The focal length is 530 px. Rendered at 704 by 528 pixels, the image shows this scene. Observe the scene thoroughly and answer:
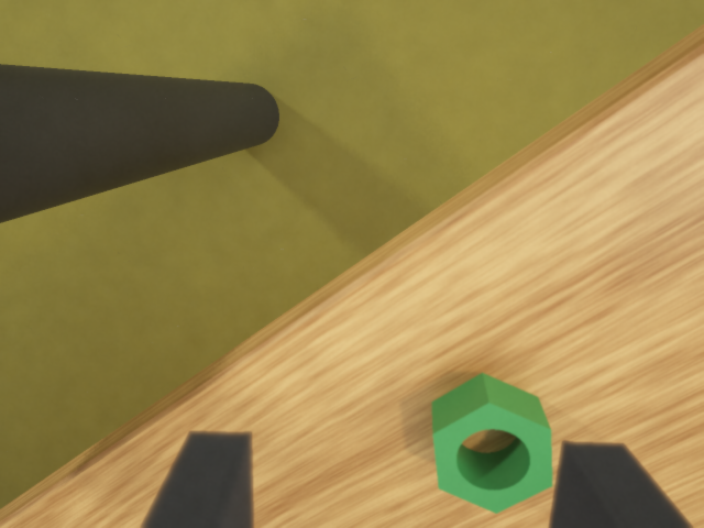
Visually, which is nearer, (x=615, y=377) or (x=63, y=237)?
(x=615, y=377)

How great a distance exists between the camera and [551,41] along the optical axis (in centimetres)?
71.1

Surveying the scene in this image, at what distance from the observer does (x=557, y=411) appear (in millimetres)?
194

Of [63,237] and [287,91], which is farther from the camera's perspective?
[63,237]

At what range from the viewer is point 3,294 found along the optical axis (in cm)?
93.4

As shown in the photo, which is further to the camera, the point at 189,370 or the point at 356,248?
the point at 189,370

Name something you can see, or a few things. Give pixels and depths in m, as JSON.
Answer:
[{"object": "nut", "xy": [496, 469], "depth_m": 0.193}]

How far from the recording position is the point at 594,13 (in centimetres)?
69.5

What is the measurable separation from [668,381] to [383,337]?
100 mm

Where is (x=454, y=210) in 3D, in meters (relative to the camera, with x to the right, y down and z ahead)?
(0.035, -0.018, 0.181)

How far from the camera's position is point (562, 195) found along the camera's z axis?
0.170 meters

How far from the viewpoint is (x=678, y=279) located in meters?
0.174

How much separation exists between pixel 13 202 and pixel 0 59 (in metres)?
0.691

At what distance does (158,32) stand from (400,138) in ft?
1.255

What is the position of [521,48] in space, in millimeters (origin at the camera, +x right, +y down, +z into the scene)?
(230, -291, 718)

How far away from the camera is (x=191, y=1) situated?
2.464ft

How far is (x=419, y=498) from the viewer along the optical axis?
21.2 centimetres

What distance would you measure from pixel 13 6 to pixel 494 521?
93.2cm
